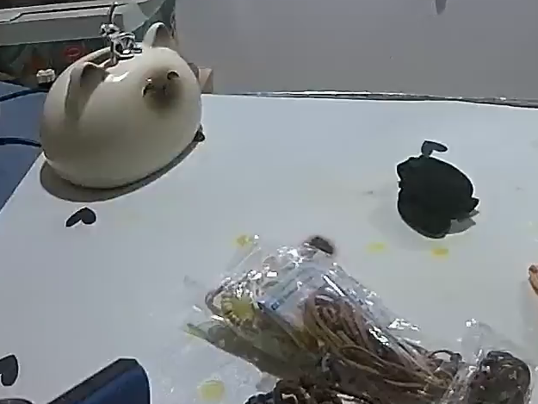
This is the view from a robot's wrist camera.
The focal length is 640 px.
[request] If the centre marker had to be moved to sit on the black scrunchie, should the marker go left or right?
[reply] right
[request] Counting pixel columns from the left edge, does the black scrunchie come after the middle column?
[reply] yes
